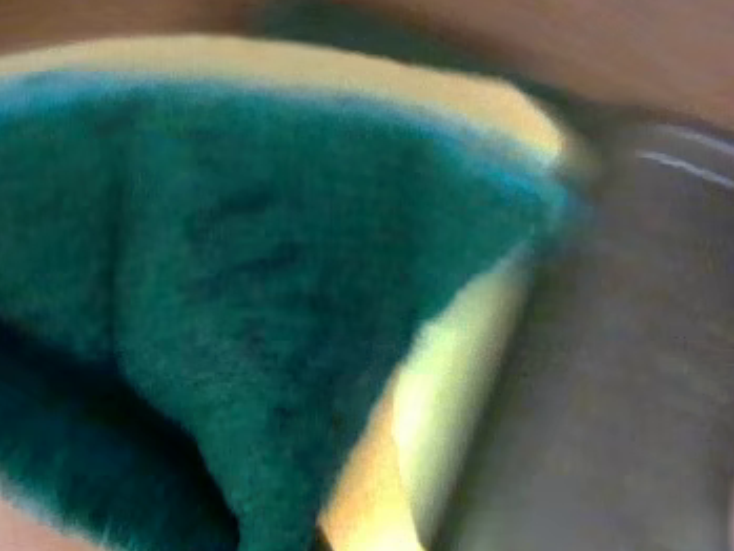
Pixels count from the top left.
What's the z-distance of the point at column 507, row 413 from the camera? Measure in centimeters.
37.0 cm

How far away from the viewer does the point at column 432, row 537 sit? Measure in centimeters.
35.7 cm

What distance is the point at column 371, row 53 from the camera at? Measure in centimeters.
38.7 cm

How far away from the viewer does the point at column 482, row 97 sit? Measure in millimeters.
386 mm

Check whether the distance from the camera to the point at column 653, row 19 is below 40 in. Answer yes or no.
yes

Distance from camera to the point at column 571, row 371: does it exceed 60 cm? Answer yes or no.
no

